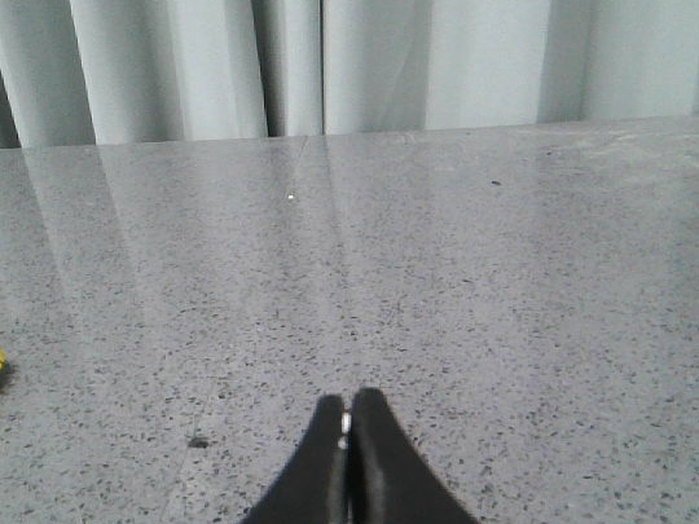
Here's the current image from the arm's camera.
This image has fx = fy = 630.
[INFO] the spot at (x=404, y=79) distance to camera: 26 inches
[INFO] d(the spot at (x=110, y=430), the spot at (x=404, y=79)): 20 inches
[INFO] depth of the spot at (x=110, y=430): 10 inches
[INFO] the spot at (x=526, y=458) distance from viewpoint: 9 inches
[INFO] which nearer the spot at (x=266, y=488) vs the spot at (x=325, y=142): the spot at (x=266, y=488)
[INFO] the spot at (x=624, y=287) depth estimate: 13 inches
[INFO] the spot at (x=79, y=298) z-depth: 14 inches
